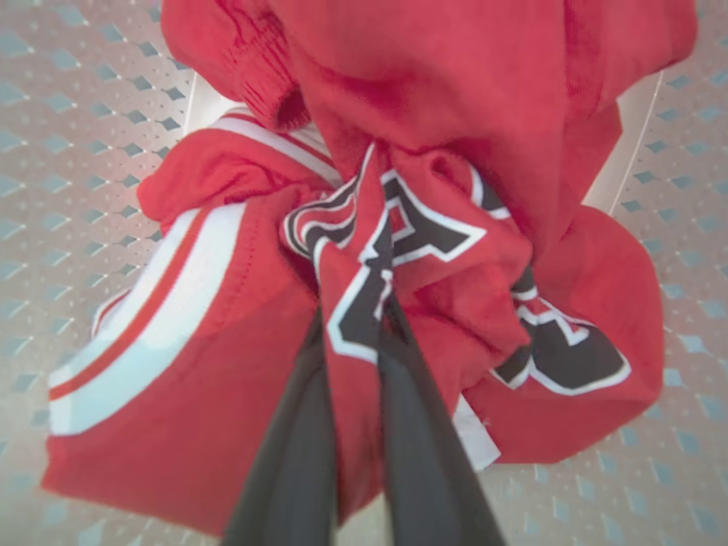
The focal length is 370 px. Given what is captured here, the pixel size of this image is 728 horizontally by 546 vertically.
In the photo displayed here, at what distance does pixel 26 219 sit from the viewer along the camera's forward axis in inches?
4.49

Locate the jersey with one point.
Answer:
(188, 364)

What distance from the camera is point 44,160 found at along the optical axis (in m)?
0.114

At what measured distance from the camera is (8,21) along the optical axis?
9.0 cm

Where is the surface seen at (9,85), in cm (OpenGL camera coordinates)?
(-9.7, 5.1, -9.7)

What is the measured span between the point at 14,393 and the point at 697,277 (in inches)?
8.52

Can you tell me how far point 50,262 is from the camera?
126 millimetres

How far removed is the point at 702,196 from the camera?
4.45 inches

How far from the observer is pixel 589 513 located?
0.119 metres

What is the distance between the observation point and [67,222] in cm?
12.9

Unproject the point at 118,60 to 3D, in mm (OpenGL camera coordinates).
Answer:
(-86, 74, -125)

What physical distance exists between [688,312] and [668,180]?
49mm

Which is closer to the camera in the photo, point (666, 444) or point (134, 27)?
point (666, 444)

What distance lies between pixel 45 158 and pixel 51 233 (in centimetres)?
2.5

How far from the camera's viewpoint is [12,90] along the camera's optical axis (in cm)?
9.8
